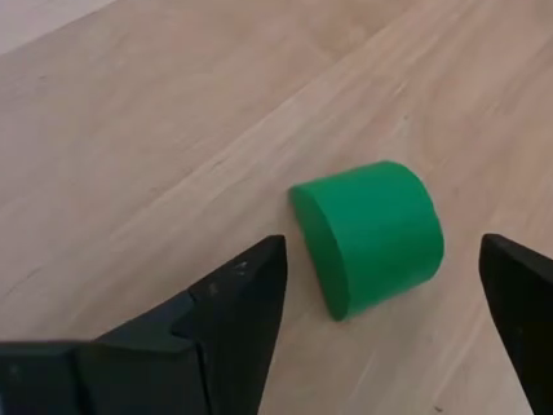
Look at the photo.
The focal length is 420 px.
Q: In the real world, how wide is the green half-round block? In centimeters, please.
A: 3cm.
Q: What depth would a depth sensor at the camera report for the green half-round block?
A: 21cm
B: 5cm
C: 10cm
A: C
